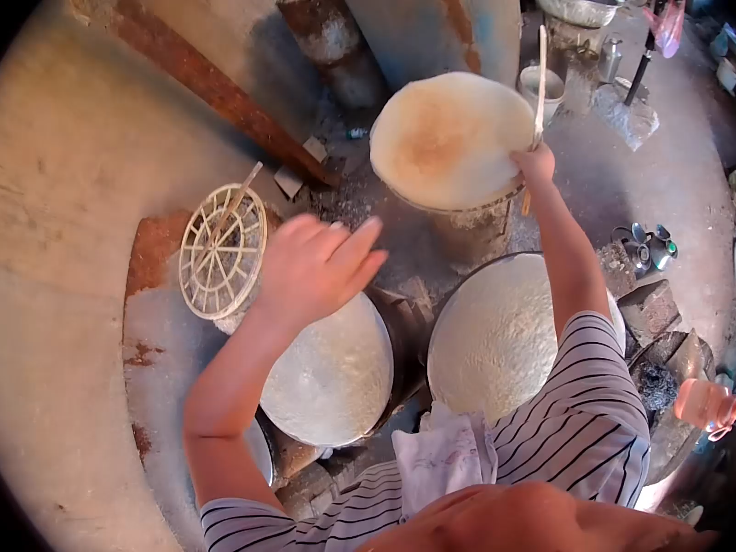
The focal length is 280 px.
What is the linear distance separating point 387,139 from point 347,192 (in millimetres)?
1053

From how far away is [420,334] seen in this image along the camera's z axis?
59.2 cm

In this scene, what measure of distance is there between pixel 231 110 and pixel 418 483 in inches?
49.37

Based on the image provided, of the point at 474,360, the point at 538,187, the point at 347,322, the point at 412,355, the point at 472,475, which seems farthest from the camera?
the point at 412,355

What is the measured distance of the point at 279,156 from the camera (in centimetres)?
124.9

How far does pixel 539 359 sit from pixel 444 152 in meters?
0.44

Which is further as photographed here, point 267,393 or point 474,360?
point 267,393

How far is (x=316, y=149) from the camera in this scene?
1.62 meters

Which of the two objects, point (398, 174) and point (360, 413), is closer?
point (360, 413)

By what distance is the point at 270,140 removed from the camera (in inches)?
44.88

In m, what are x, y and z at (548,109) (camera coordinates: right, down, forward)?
(0.976, -0.900, 1.102)

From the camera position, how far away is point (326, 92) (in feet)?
5.56

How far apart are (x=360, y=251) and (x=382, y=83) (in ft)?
5.40

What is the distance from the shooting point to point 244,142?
1.10 metres

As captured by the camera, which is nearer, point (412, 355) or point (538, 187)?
point (538, 187)

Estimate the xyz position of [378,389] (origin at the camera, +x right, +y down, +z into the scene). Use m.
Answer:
(0.018, 0.207, 0.486)

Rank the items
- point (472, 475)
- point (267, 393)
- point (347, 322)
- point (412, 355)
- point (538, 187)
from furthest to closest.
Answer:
point (412, 355)
point (267, 393)
point (347, 322)
point (538, 187)
point (472, 475)

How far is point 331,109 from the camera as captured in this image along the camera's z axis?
1656 millimetres

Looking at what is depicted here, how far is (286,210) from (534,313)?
1.43 metres

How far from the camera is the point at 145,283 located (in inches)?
31.52

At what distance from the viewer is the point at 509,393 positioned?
41.5 cm

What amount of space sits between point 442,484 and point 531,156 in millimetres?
491

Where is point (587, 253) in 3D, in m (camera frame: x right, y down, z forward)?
(0.284, -0.027, 0.285)
